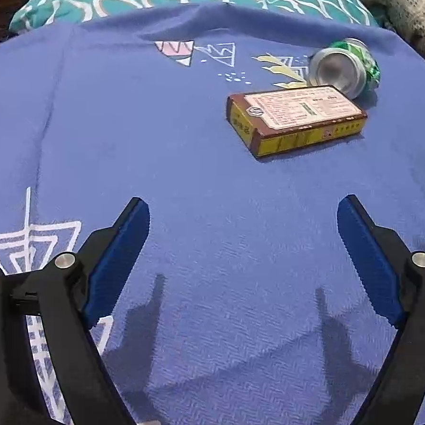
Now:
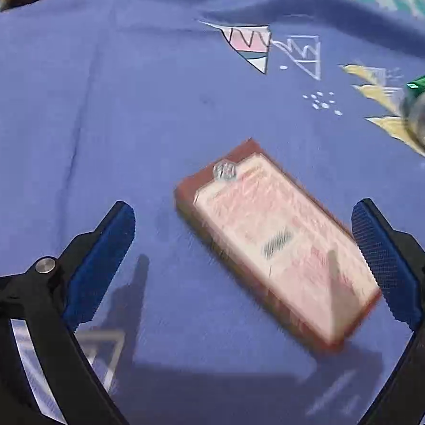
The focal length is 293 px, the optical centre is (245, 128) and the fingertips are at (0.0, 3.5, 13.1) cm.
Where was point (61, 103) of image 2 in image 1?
[27, 112]
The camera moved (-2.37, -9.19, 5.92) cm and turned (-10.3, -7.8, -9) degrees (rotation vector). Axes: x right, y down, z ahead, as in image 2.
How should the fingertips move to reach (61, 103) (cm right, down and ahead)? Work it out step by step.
Match in image 1: (27, 112)
Lens distortion: too large to triangulate
Depth ≈ 20.2 cm
Right of the camera ≈ -14.9 cm
Down from the camera ≈ -2.0 cm
From the fingertips = (right, down, depth) − fingertips = (-14.9, -2.0, 20.2) − (0.0, 3.5, 13.1) = (-14.9, -5.5, 7.1) cm
Would closing now pinch that exact spot? no
